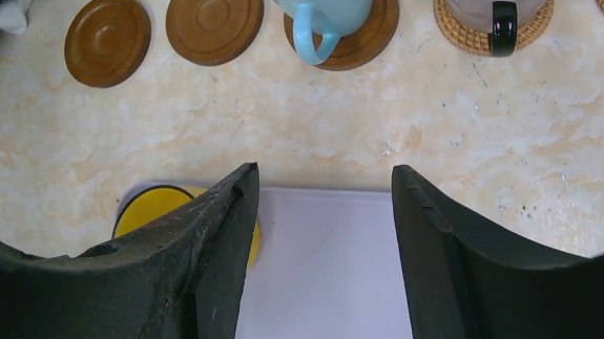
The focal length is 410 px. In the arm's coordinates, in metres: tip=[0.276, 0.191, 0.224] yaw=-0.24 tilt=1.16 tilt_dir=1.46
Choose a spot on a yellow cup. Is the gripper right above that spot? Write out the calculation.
Yellow cup: pixel (158, 200)
Spot straight below the gripper: (401, 205)
Offset right in the image ≈ -0.171 m
Offset up in the image ≈ 0.001 m
Image right, in the arm's axes = (cos(yaw), sin(yaw)) = (cos(-0.24), sin(-0.24)) = (0.971, -0.238)
Image up, in the arm's axes = (-sin(yaw), cos(yaw)) = (0.238, 0.971)
Move = offset right × image right + offset up × image up = -0.171 × (0.971, -0.238) + 0.001 × (0.238, 0.971) = (-0.166, 0.042) m
New position = tip + move = (0.276, 0.191) + (-0.166, 0.042) = (0.110, 0.233) m
Length of the move = √((-0.166)² + 0.042²) = 0.171 m
Lined up (within 0.02 m)? 0.171 ≥ 0.02, so no
